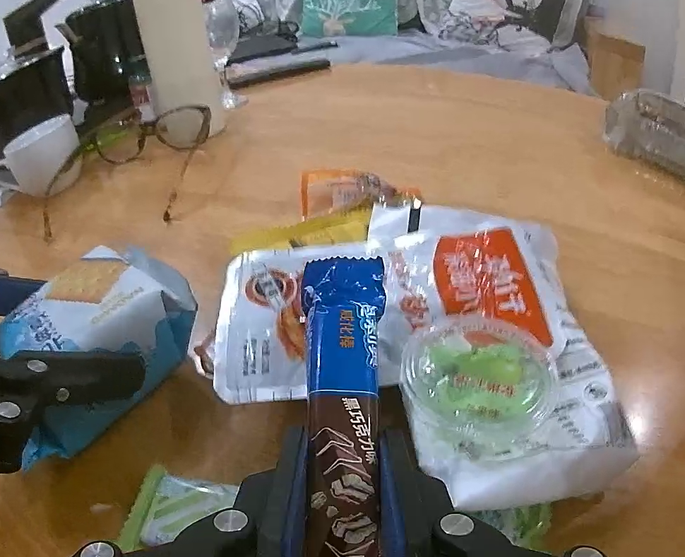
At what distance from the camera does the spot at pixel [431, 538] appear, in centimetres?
about 7 cm
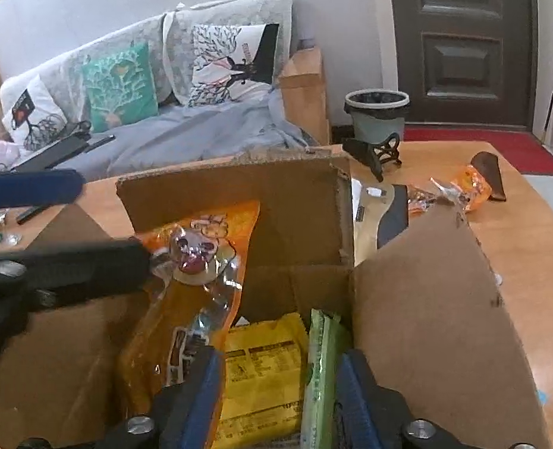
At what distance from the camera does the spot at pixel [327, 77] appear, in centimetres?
about 173 cm
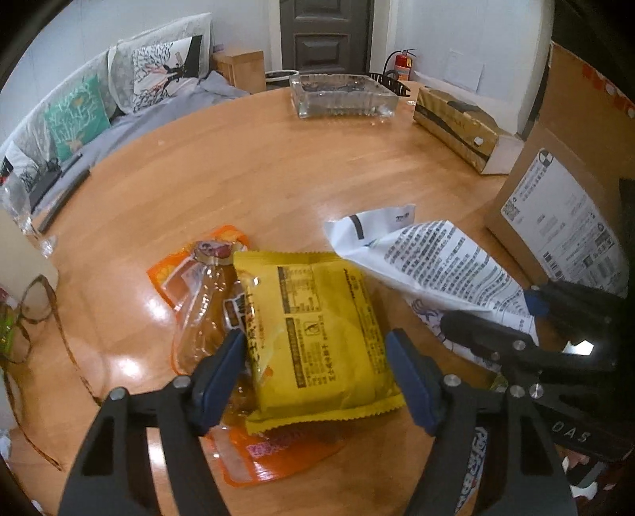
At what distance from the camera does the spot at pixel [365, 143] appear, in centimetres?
about 27 cm
